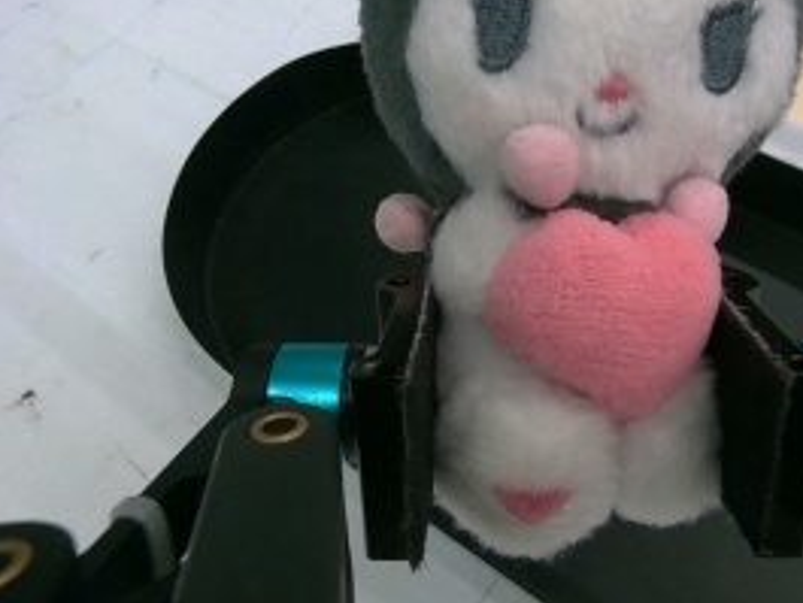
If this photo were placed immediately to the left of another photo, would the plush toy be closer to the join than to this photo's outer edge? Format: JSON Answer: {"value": "yes"}
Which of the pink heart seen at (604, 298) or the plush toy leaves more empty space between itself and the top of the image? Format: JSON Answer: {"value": "the pink heart"}
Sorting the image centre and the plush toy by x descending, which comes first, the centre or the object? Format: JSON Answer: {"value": "the object"}
